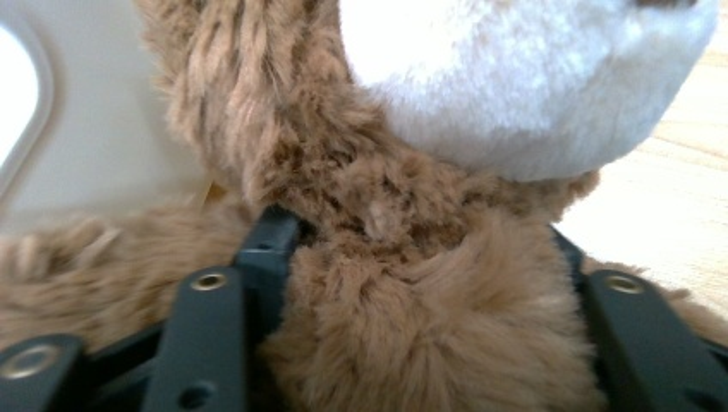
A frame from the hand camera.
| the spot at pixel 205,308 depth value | 6.3 cm |
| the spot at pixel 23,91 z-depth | 7.6 cm |
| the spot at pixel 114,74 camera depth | 9.5 cm |
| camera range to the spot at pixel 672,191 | 14.0 cm |
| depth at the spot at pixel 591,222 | 14.0 cm |
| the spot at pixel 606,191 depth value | 14.3 cm |
